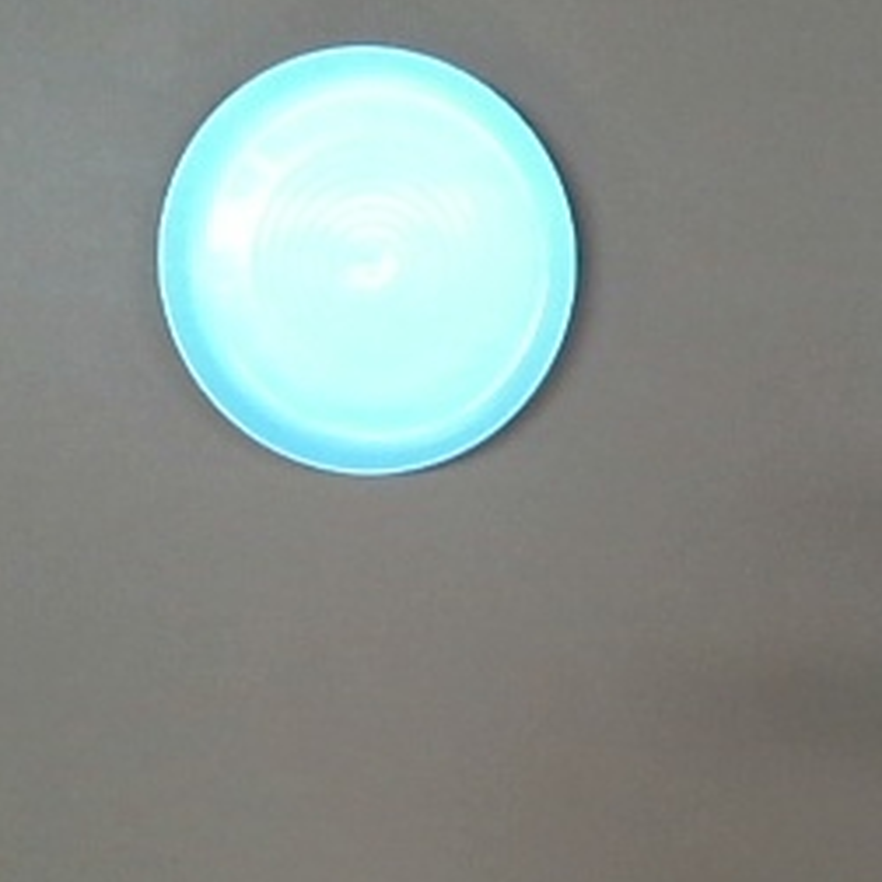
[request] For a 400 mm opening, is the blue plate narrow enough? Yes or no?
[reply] yes
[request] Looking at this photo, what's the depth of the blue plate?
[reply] 601 mm
